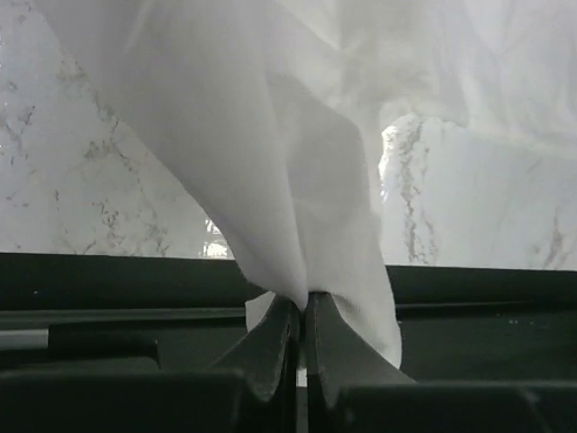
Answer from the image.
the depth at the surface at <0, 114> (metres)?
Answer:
About 0.187 metres
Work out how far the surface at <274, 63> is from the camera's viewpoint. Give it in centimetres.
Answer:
About 22.4 centimetres
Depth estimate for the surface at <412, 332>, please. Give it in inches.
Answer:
About 12.6 inches
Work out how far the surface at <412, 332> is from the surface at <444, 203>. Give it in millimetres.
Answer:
About 96 millimetres
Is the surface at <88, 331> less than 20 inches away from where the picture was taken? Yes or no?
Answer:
Yes
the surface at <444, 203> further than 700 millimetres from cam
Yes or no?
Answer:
No
